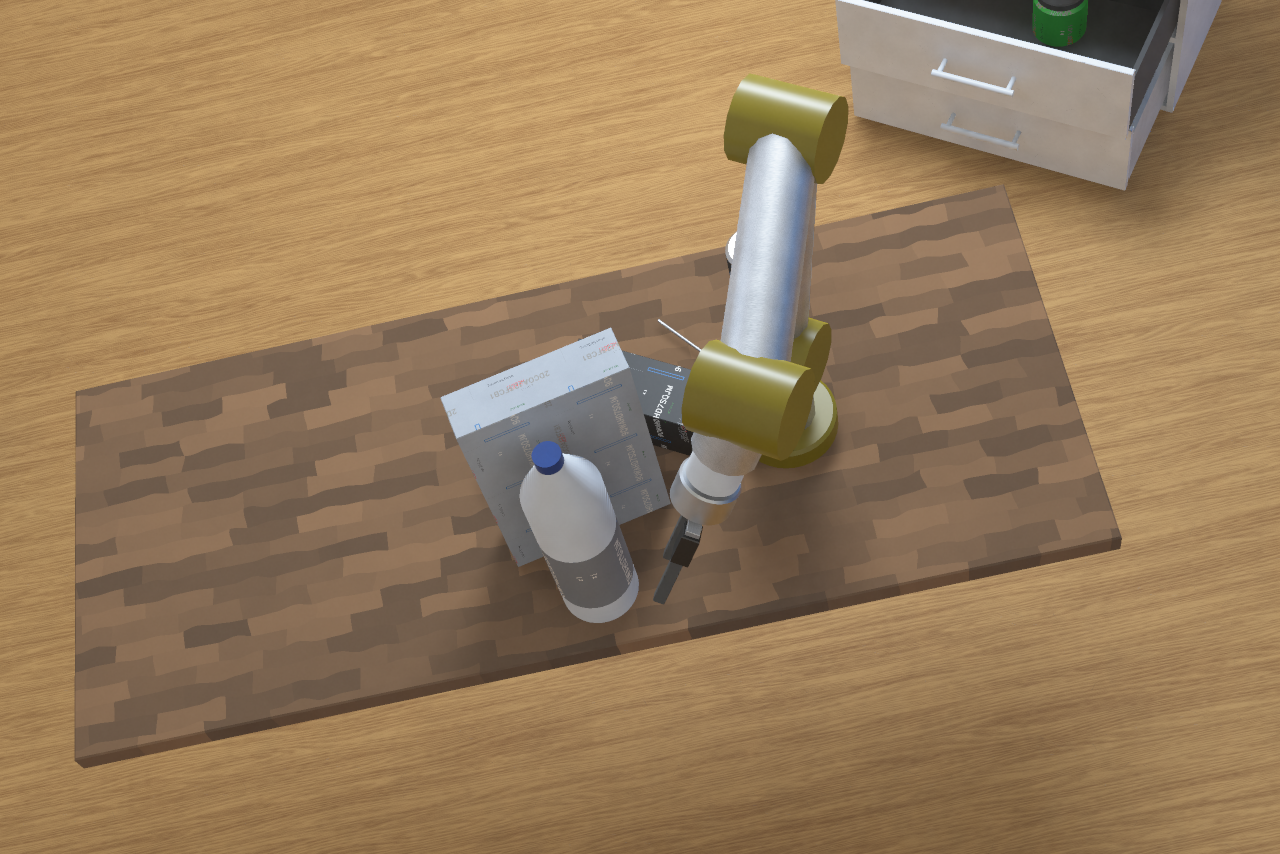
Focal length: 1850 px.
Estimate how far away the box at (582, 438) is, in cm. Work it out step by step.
True size ≈ 18.9 cm
Opposite edges: (477, 482), (643, 414)
Size in the image = √((643 - 477)² + (482 - 414)²) = 179 px
Distance from the camera = focal length × true size / size in the image = 1850 × 18.9 / 179 = 195.3 cm
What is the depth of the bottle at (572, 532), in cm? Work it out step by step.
True size ≈ 8.5 cm
Opposite edges: (539, 545), (616, 517)
Size in the image = √((616 - 539)² + (545 - 517)²) = 82 px
Distance from the camera = focal length × true size / size in the image = 1850 × 8.5 / 82 = 191.8 cm
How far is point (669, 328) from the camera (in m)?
2.252
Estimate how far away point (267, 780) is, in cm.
275.5
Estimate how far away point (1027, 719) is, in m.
2.621
